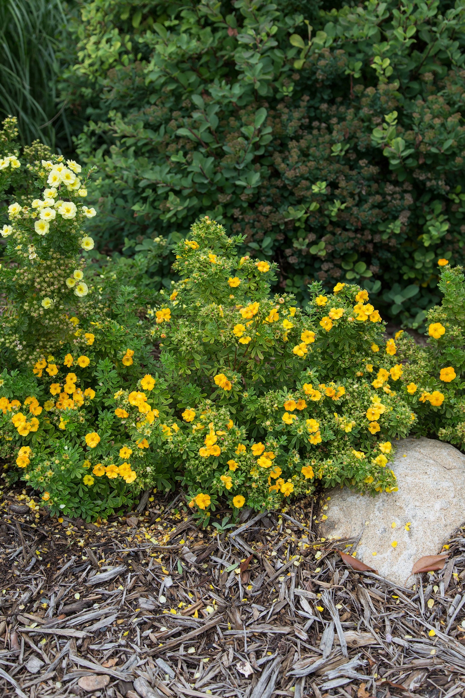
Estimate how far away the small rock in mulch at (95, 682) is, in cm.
190.8
